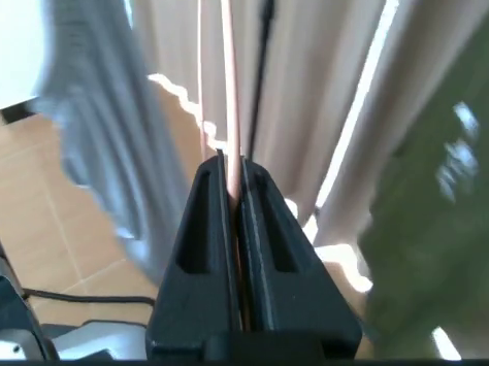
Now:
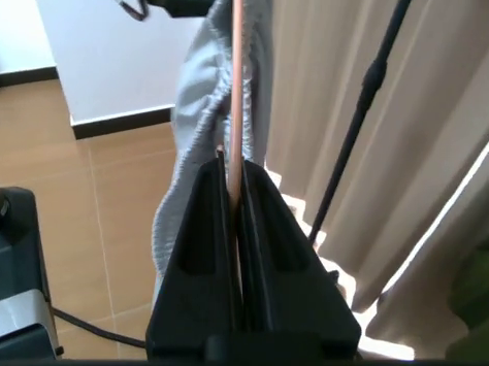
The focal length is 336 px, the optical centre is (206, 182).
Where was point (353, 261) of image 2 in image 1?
[290, 179]
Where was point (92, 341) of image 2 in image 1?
[65, 308]
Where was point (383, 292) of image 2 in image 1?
[317, 205]
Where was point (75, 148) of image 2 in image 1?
[8, 133]
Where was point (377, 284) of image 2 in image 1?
[311, 199]
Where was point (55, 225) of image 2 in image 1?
[4, 212]
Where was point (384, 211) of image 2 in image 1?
[306, 132]
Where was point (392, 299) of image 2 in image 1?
[325, 208]
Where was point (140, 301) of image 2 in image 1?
[106, 262]
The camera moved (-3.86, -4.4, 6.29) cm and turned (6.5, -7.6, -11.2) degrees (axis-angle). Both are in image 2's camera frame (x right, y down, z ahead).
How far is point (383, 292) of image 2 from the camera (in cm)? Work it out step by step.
In image 1: (317, 205)
Lens distortion: small
With the camera's turn undone = (317, 205) rotated by (-6.5, 7.6, 11.2) degrees = (360, 273)
Shift in x = 360 − 383 = -23 px
Pixels from centre = 360 − 206 = 154 px
Depth = (focal length × move right − pixels from centre × move ahead) ÷ shift = (336 × (-3.86) − 154 × 6.29) ÷ (-23) = (-1296.96 − 968.66) ÷ (-23) = -2265.62 ÷ (-23) = 98.5 cm
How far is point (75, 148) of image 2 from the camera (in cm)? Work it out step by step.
In image 1: (8, 133)
Lens distortion: small
With the camera's turn undone = (8, 133) rotated by (-6.5, 7.6, 11.2) degrees = (75, 143)
Shift in y = 143 − 148 = -5 px, too small to triangulate
Depth ≈ 178.8 cm
